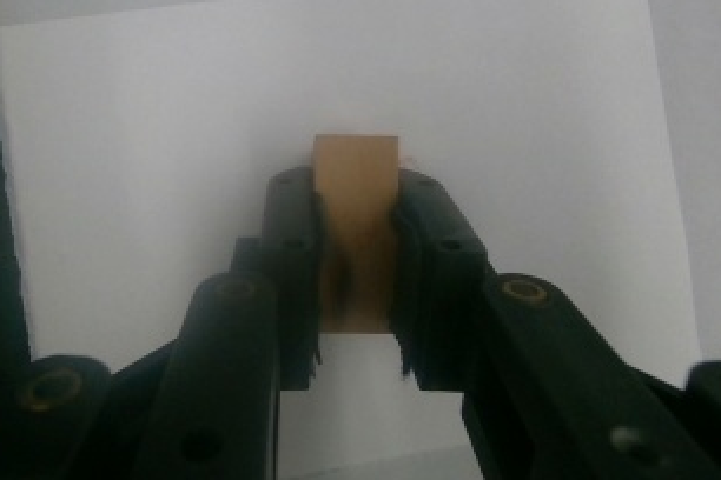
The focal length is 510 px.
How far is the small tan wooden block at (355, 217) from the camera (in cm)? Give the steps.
Actual span ≈ 3.4 cm
Endpoints: (355, 137), (355, 330)
Span in the image = 330 − 137 = 193 px
Depth = focal length × actual span ÷ span in the image = 510 × 3.4 ÷ 193 = 9.0 cm
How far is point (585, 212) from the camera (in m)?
0.118
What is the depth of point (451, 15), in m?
0.116
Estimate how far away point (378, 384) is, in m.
0.114
